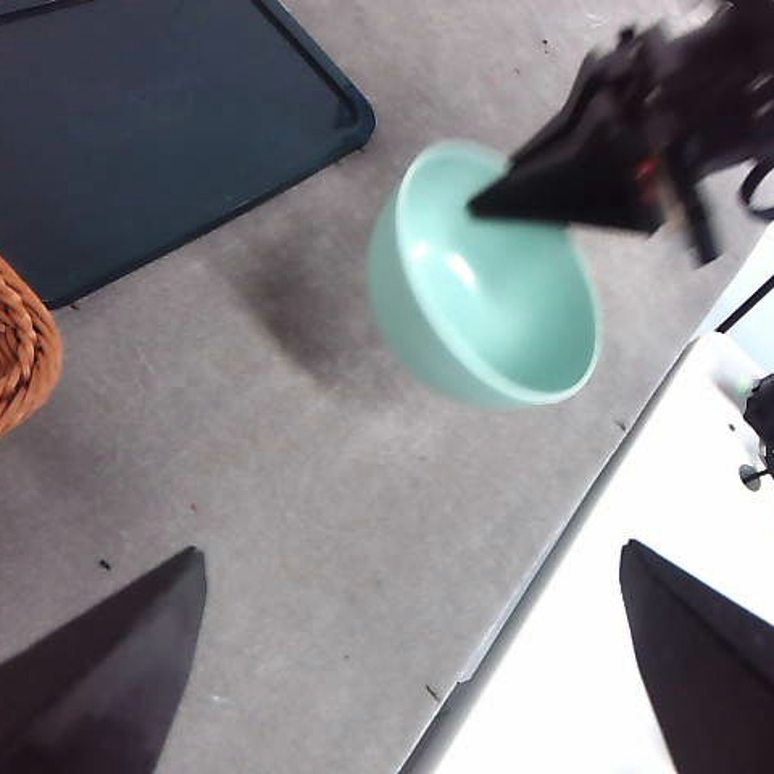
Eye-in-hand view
Prompt: Side of the tray located at 99,131 with respect to the end effector: left or right? Reply in plain English.
Response: Left for the tray located at 99,131.

Prompt: does the gripper's pointing line pass within 19 millimeters of the bowl located at 492,297
Write 1 for yes and 0 for no.
Response: 0

Prompt: In the camera's picture, would you move the gripper up or down to point at the tray located at 99,131? Reply in plain English.
Response: I'd say up.

